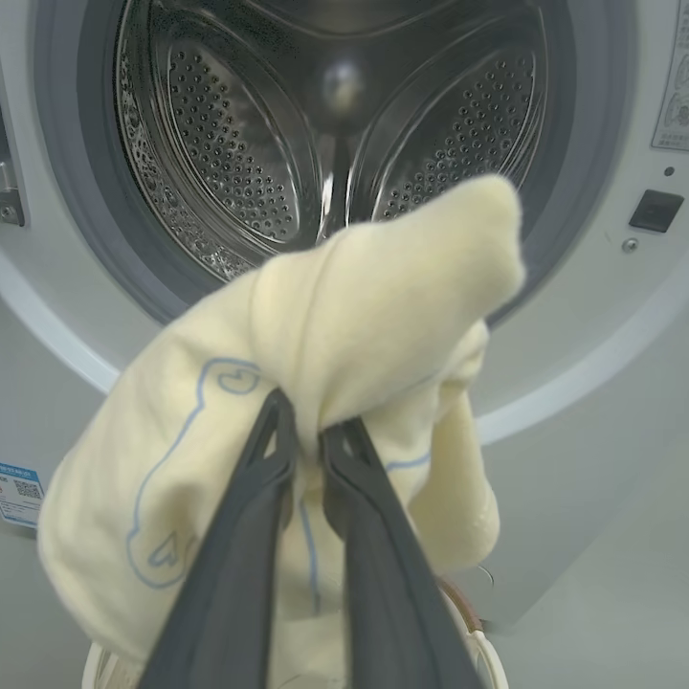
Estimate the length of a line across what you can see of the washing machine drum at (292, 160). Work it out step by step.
True span ≈ 32.8 cm
Edges: (52, 160), (609, 160)
Apparent span = 609 - 52 = 557 px
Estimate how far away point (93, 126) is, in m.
0.295
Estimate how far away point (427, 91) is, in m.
0.580
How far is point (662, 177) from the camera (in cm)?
25.6
